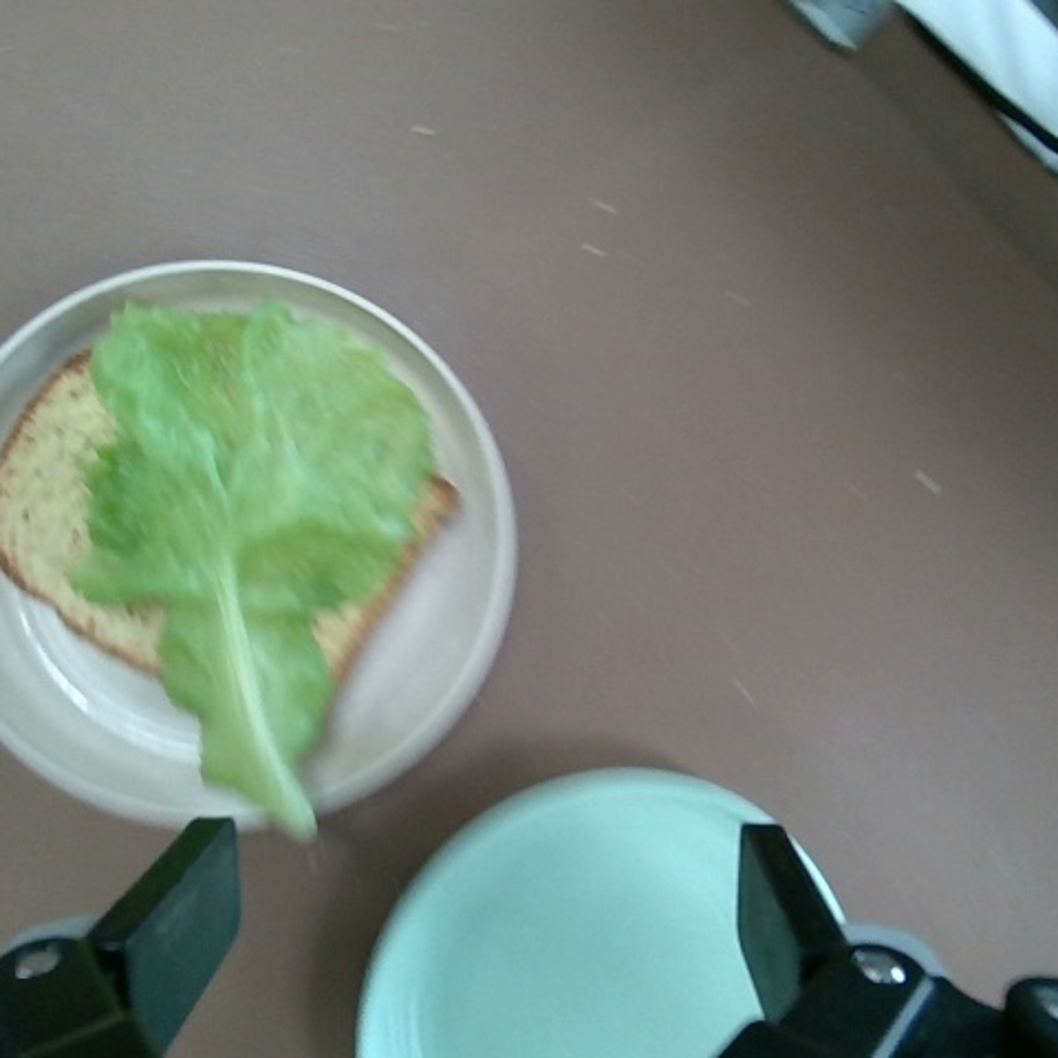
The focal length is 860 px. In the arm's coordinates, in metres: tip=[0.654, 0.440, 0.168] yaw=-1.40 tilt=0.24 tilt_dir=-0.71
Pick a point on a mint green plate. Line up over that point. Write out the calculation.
Mint green plate: at (591, 929)
Where the gripper would land: (444, 713)
Offset right in the image ≈ 0.058 m
Offset up in the image ≈ -0.089 m
Image right, in the arm's axes = (cos(yaw), sin(yaw)) = (cos(-1.40), sin(-1.40)) = (0.170, -0.985)
Image up, in the arm's axes = (-sin(yaw), cos(yaw)) = (0.985, 0.170)
Move = offset right × image right + offset up × image up = 0.058 × (0.170, -0.985) + (-0.089) × (0.985, 0.170) = (-0.078, -0.072) m
Goal = tip + move = (0.654, 0.440) + (-0.078, -0.072) = (0.576, 0.368) m
Distance to move = √((-0.078)² + (-0.072)²) = 0.106 m
Lined up before moving (within 0.02 m)? 0.106 ≥ 0.02, so no
